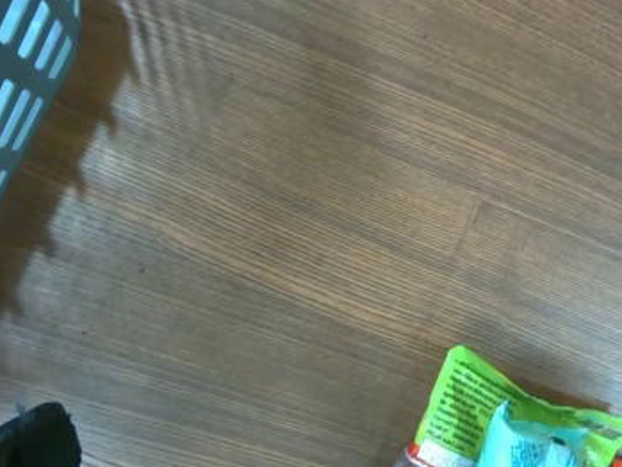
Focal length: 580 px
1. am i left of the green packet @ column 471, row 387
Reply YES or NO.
YES
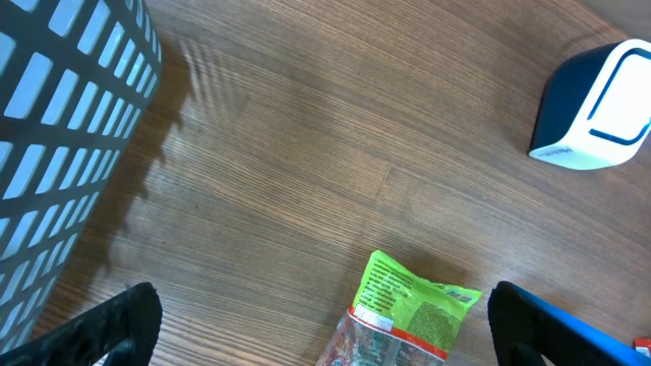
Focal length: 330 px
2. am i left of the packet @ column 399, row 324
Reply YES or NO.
YES
